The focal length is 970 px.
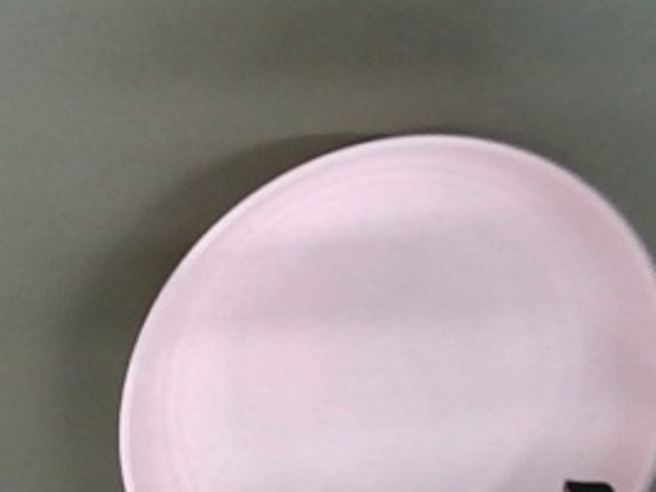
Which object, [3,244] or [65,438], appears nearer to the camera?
[3,244]

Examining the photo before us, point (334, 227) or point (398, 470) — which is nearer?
point (334, 227)

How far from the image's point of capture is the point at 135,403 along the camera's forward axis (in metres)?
0.319

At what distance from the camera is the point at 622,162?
1.171 ft

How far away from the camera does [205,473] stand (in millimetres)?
345

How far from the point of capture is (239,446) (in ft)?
1.141

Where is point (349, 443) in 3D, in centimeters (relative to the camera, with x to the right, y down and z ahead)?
(0.8, 7.1, 35.8)

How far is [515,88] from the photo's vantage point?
34.1cm

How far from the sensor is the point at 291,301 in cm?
33.9

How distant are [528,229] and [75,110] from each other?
0.162 metres

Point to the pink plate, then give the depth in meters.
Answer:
(398, 401), 0.358 meters

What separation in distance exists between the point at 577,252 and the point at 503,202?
33mm

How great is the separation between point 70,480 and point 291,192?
0.427ft

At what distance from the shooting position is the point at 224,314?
33.4 centimetres

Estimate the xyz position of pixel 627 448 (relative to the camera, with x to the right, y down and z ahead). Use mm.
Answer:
(111, 75, 363)

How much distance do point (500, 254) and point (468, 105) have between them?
0.180ft

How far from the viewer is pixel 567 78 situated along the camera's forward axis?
34.4 cm
